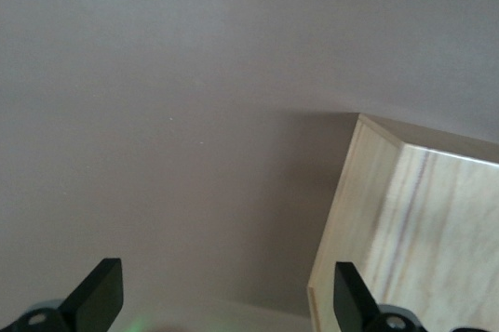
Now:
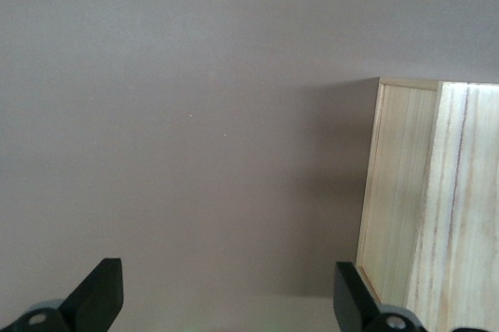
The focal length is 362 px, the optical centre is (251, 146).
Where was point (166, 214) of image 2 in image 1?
[133, 207]
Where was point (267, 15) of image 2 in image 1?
[260, 34]
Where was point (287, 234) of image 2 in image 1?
[246, 245]
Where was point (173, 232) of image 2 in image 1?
[138, 225]
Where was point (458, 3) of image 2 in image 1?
[448, 54]
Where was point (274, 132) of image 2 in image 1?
[249, 147]
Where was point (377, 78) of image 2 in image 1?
[357, 114]
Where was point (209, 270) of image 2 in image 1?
[168, 266]
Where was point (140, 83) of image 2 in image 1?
[126, 78]
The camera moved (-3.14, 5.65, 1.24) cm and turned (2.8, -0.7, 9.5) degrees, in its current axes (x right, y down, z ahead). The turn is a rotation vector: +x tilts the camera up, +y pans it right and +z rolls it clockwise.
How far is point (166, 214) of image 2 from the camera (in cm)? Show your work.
In image 1: (133, 207)
Lens distortion: small
Without the rotation = (133, 207) rotated by (-2.8, 0.7, -9.5) degrees = (150, 244)
Parallax in y = 244 − 214 = 30 px
Pixels from centre = 244 − 146 = 98 px
Depth = (focal length × move down − pixels from centre × move ahead) / parallax = (362 × 5.65 − 98 × 1.24) / 30 = (2045.3 − 121.52) / 30 = 1923.78 / 30 = 64.1 cm
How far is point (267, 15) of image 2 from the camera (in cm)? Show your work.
In image 1: (260, 34)
Lens distortion: small
Without the rotation = (260, 34) rotated by (-2.8, 0.7, -9.5) degrees = (247, 53)
Parallax in y = 53 − 15 = 38 px
Pixels from centre = 53 − 146 = -93 px
Depth = (focal length × move down − pixels from centre × move ahead) / parallax = (362 × 5.65 − (-93) × 1.24) / 38 = (2045.3 − (-115.32)) / 38 = 2160.62 / 38 = 56.9 cm
